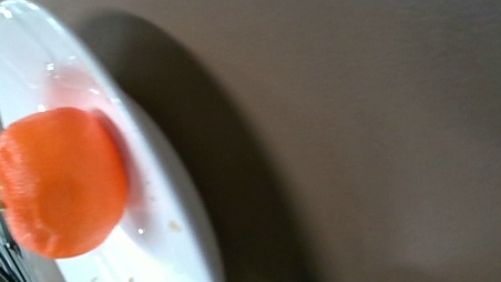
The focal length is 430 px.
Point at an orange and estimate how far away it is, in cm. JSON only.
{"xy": [60, 183], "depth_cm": 18.4}
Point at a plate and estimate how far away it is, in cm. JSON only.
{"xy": [30, 47], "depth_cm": 19.2}
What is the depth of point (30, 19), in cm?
16.5
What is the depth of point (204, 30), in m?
0.130
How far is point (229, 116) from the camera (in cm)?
13.6
